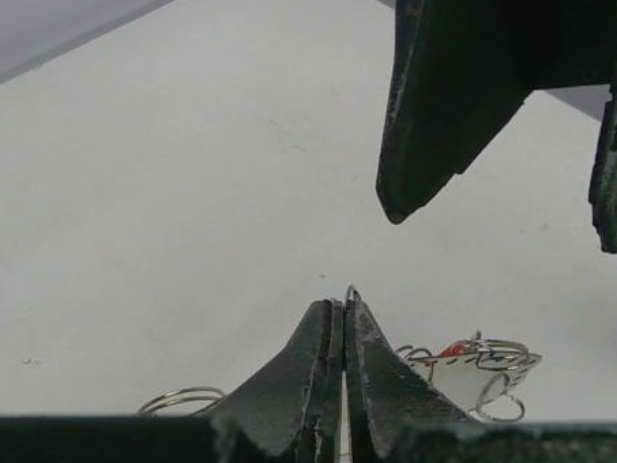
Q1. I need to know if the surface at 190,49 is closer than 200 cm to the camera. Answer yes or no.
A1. yes

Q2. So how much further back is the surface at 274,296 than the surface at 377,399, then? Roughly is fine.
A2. It's 43 cm farther away.

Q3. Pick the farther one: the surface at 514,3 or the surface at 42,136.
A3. The surface at 42,136, by depth.

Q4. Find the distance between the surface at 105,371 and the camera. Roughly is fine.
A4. Estimated at 46 cm.

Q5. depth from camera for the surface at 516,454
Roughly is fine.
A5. Depth: 3 cm.

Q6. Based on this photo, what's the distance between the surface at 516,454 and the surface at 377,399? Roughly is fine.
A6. 5 cm

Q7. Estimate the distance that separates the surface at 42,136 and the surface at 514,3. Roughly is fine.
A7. Around 55 cm, point to point.

